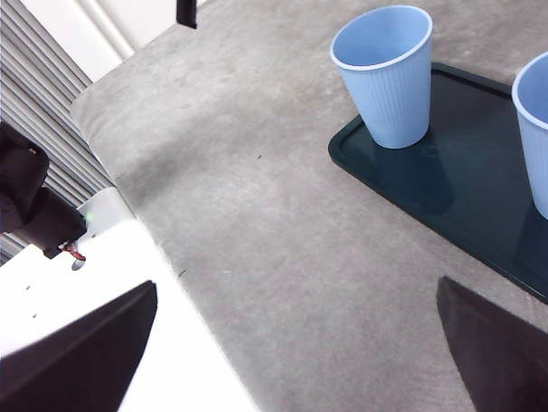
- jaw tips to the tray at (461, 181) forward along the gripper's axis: 224 millimeters
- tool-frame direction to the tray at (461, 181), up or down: down
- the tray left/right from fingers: right by 140 millimeters
